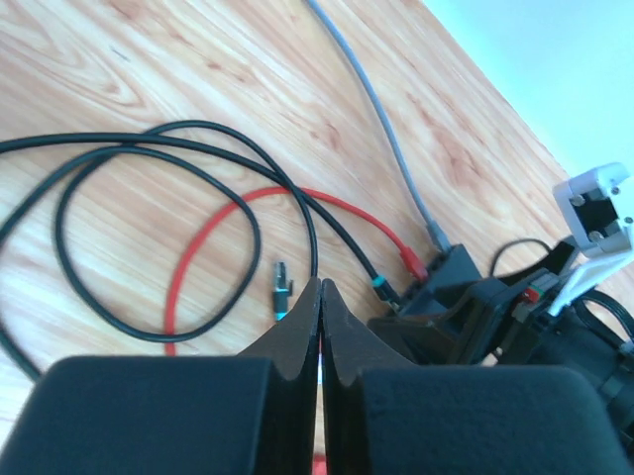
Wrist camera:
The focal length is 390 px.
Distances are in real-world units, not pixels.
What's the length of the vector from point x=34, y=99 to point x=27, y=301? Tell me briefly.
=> ~12.0 centimeters
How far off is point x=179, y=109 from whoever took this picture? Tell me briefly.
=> It's roughly 27.6 centimeters from the lens.
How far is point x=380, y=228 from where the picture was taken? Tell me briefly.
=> It's about 34.3 centimeters away.
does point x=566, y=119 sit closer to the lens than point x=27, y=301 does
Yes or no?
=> no
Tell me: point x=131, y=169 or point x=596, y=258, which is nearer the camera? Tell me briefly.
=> Point x=596, y=258 is nearer.
